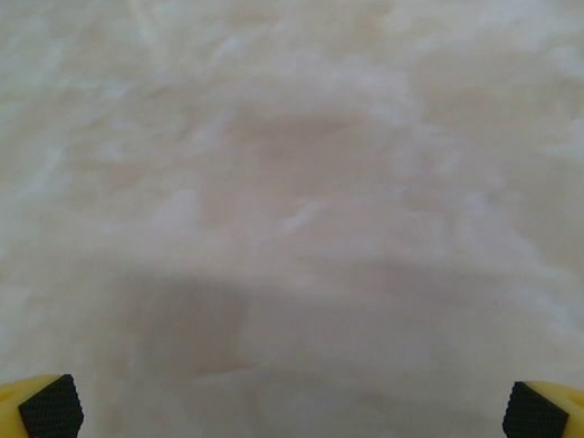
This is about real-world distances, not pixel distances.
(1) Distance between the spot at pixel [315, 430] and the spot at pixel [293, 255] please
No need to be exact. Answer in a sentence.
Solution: I'd say 59mm.
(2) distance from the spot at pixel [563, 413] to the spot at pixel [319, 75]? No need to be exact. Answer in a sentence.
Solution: They're about 168mm apart.
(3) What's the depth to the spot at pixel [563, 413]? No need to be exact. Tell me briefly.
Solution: About 74mm.
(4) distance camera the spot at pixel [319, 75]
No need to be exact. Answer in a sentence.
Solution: I'd estimate 205mm.
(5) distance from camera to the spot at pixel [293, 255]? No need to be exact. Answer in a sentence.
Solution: The spot at pixel [293, 255] sits about 159mm away.
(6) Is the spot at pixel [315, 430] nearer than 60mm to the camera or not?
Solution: No.
